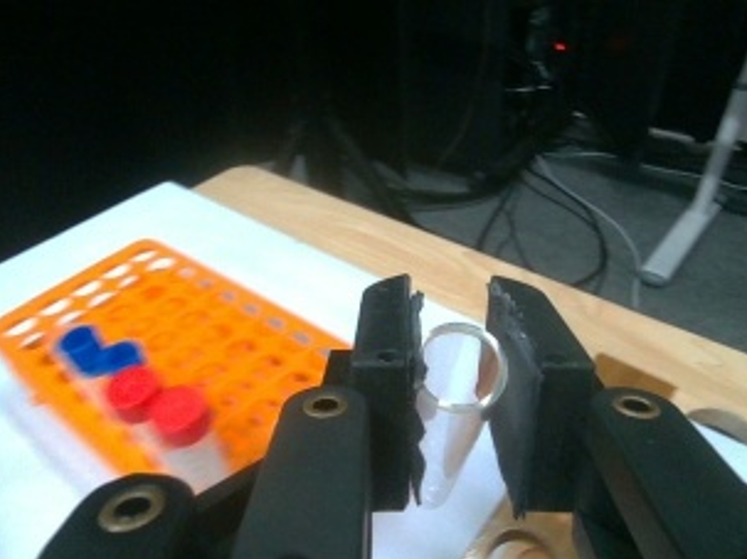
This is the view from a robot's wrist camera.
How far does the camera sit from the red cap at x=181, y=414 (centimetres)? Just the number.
18.6

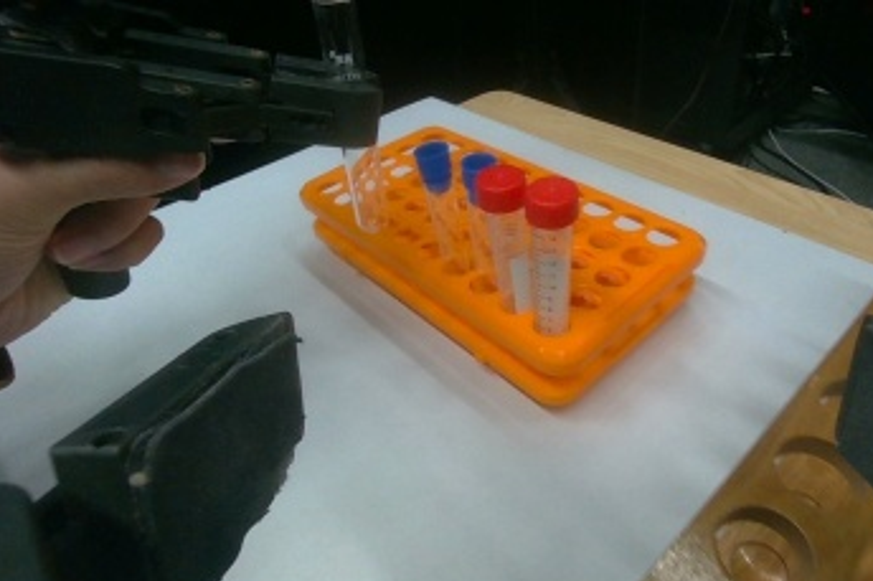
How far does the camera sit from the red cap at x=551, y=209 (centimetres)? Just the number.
20.1

